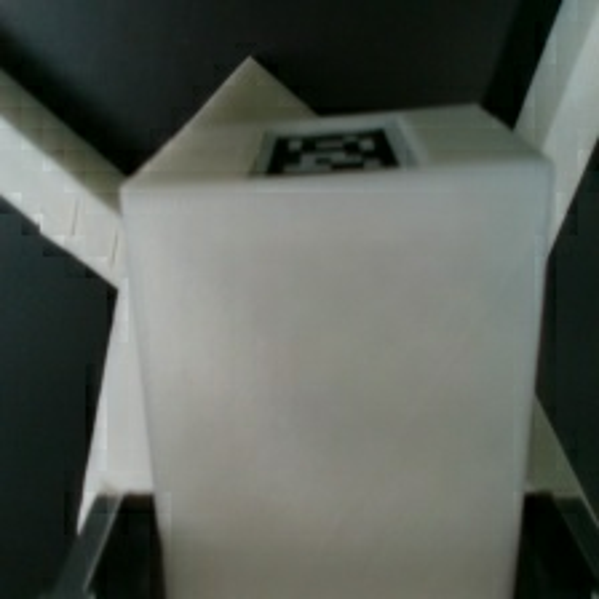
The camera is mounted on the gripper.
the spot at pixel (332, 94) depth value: 8.4in.
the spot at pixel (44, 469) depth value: 10.5in.
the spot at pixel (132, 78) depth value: 8.5in.
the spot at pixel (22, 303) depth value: 9.6in.
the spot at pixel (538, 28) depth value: 8.1in.
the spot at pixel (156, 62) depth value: 8.5in.
